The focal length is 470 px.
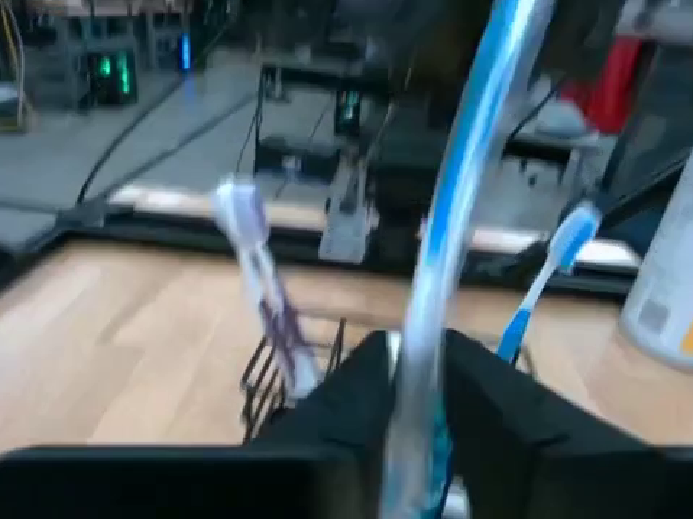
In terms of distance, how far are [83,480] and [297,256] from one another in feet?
1.621

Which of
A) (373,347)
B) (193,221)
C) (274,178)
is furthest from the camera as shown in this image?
(274,178)

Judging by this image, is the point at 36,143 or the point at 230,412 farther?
the point at 36,143

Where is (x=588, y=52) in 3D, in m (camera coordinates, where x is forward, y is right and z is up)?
(0.155, 0.082, 0.071)

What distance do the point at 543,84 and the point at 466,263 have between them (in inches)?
15.18

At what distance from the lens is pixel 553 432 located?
5.9 centimetres

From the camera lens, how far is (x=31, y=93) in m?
3.952

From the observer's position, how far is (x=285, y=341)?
0.263 meters

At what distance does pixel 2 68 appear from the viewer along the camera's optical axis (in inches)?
150.38

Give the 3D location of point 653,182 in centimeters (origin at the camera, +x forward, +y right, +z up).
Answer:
(45.7, 31.1, 7.8)

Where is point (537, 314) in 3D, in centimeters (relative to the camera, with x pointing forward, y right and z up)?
(49.2, 20.5, -5.9)

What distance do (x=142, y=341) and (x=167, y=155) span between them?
3.296 meters

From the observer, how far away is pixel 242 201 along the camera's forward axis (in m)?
0.214

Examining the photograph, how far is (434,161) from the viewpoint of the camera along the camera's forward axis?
1.571 feet

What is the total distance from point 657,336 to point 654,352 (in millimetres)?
17

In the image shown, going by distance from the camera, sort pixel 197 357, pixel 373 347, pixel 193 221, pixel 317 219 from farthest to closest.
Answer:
pixel 317 219
pixel 193 221
pixel 197 357
pixel 373 347

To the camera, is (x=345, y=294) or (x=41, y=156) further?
(x=41, y=156)

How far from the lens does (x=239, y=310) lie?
45.3 cm

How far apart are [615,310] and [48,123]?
4.390 metres

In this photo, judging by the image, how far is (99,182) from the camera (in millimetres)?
2870

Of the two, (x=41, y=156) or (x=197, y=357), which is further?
(x=41, y=156)

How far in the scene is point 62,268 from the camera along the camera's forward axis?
1.608ft

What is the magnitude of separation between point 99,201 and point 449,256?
59.0cm
